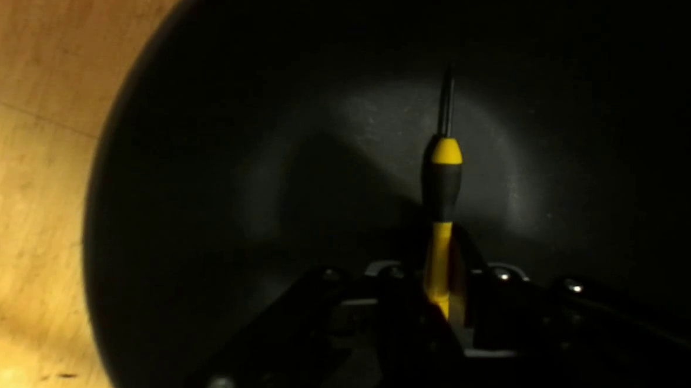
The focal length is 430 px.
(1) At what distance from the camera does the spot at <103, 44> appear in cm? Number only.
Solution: 14.6
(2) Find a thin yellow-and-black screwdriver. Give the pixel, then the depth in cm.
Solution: <442, 182>, 15.4 cm
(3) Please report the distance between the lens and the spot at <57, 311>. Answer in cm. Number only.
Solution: 16.0
